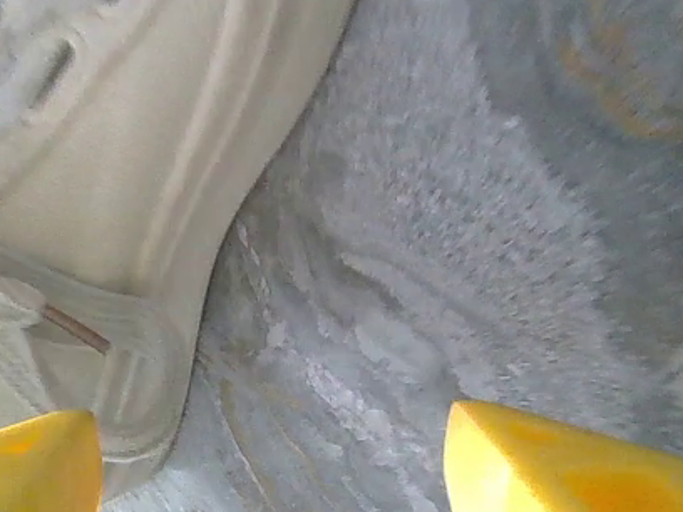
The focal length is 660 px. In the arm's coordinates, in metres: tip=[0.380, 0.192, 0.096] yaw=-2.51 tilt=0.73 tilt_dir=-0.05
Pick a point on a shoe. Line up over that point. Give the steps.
Shoe: pixel (71, 151)
Going straight down, the gripper lands at: (461, 327)
Offset right in the picture: about -0.070 m
Offset up in the picture: about 0.045 m
Picture right, in the arm's axes = (cos(yaw), sin(yaw)) = (cos(-2.51), sin(-2.51)) = (-0.807, -0.590)
Picture up, in the arm's axes = (-sin(yaw), cos(yaw)) = (0.590, -0.807)
Move = offset right * picture right + offset up * picture up = -0.070 * (-0.807, -0.590) + 0.045 * (0.590, -0.807) = (0.083, 0.005) m
New position = tip + move = (0.380, 0.192) + (0.083, 0.005) = (0.463, 0.197) m
Distance to move = sqrt(0.083^2 + 0.005^2) = 0.083 m
Lined up to begin with (within 0.02 m)? 0.083 >= 0.02, so no
